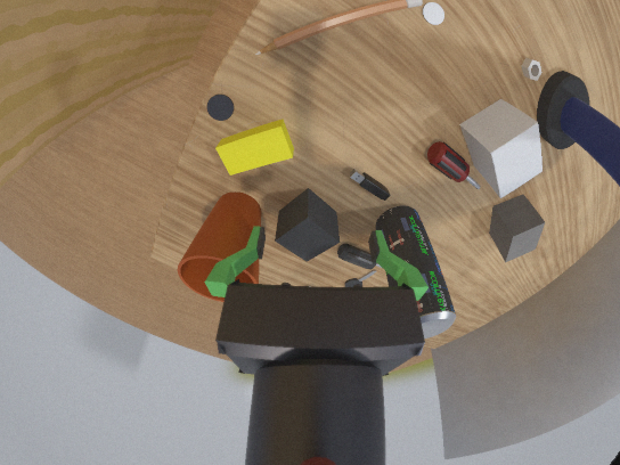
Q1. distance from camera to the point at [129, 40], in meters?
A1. Approximately 0.352 m.

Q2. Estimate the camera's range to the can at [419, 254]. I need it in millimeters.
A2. Approximately 209 mm.

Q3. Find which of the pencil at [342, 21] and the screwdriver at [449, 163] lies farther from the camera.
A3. The screwdriver.

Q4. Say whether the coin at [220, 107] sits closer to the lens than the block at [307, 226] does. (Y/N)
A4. Y.

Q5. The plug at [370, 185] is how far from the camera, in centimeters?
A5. Approximately 22.8 cm.

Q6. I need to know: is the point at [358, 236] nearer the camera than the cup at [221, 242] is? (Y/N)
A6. N.

